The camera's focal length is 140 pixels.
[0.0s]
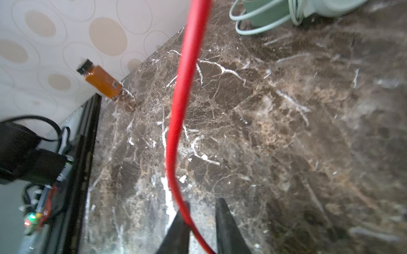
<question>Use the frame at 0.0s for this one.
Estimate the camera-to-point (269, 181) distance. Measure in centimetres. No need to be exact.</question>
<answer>14 centimetres</answer>
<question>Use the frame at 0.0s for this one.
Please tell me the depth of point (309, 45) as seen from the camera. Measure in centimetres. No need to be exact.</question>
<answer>21 centimetres</answer>
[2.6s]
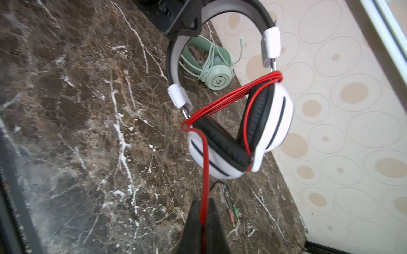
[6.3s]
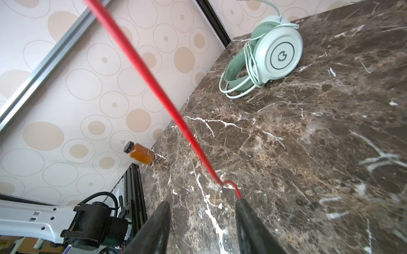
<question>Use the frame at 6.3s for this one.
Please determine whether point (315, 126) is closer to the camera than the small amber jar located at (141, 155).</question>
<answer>Yes</answer>
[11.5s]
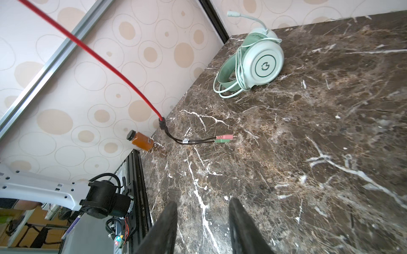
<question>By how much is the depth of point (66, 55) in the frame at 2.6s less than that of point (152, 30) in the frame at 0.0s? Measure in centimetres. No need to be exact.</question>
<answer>18 centimetres</answer>
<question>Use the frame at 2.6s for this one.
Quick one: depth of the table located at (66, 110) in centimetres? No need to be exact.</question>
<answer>29 centimetres</answer>
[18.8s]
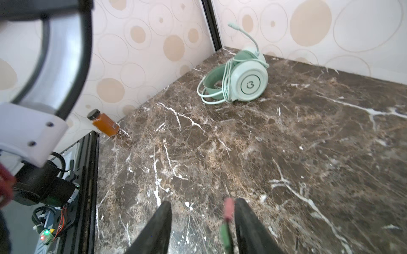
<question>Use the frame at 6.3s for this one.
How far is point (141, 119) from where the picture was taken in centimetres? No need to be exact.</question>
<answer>65 centimetres</answer>
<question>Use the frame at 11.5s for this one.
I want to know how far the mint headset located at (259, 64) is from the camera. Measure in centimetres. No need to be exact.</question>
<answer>35 centimetres</answer>
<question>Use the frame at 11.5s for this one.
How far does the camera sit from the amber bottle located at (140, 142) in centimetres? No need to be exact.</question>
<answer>60 centimetres</answer>
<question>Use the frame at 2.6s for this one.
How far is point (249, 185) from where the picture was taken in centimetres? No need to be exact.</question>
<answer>52 centimetres</answer>
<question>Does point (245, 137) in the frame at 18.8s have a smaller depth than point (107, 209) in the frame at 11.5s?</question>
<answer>Yes</answer>
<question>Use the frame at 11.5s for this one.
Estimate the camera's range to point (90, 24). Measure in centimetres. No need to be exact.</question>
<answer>50 centimetres</answer>
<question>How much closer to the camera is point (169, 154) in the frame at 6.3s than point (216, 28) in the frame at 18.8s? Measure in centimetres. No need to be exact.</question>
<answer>19 centimetres</answer>
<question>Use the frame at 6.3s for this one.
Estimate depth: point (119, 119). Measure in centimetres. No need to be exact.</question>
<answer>61 centimetres</answer>
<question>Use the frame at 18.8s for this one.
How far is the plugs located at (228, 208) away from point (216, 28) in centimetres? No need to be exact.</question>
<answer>73 centimetres</answer>
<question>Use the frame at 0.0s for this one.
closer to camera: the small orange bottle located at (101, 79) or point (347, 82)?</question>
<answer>Point (347, 82)</answer>
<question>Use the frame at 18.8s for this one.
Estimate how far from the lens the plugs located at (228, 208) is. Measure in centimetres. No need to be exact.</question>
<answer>26 centimetres</answer>
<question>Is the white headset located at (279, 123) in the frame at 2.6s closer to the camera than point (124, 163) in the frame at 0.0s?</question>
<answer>Yes</answer>
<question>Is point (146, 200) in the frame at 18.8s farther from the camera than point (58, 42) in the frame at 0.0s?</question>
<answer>No</answer>
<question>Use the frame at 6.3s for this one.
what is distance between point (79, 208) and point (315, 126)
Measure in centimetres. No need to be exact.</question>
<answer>53 centimetres</answer>
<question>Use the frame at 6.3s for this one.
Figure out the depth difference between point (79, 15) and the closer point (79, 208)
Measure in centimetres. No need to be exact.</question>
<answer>13 centimetres</answer>
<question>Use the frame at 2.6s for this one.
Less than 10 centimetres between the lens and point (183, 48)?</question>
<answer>No</answer>
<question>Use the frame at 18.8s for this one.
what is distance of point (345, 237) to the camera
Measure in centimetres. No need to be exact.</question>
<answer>19 centimetres</answer>
